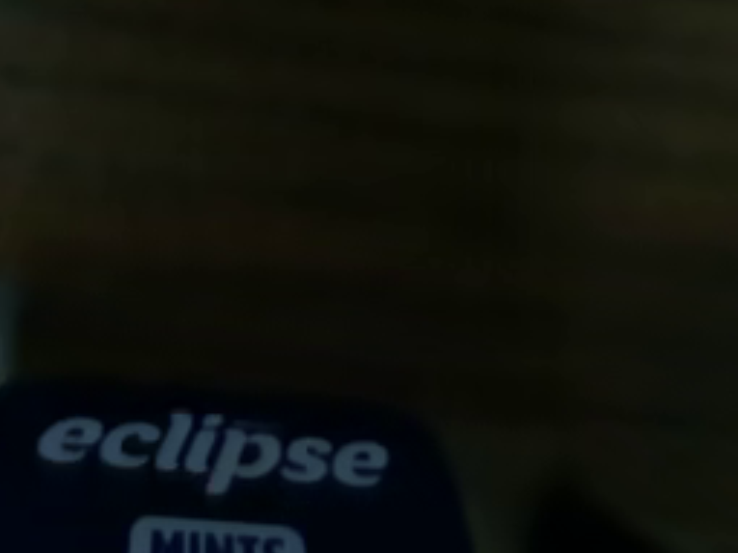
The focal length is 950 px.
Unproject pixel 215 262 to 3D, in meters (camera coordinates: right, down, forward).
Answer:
(-0.013, -0.001, 0.079)

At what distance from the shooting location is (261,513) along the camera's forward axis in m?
0.074

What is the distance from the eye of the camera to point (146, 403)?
0.262 ft

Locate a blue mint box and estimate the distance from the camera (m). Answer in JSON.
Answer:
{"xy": [215, 537], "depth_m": 0.072}

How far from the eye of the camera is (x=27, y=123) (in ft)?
0.229

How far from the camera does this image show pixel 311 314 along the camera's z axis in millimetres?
83

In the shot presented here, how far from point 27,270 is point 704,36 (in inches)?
2.21

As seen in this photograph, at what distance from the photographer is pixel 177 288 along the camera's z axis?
0.080 m

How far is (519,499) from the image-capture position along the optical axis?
9.7cm

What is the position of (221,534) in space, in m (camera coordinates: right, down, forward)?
(-0.011, 0.019, 0.072)

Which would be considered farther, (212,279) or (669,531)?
(669,531)

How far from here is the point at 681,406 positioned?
3.70 inches

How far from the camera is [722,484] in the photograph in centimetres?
10.0

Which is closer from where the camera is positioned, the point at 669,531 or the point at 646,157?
the point at 646,157

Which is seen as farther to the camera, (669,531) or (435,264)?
(669,531)

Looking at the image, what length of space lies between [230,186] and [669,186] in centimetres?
3.5

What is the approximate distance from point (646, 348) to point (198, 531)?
0.043 m

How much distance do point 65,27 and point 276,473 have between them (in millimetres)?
39
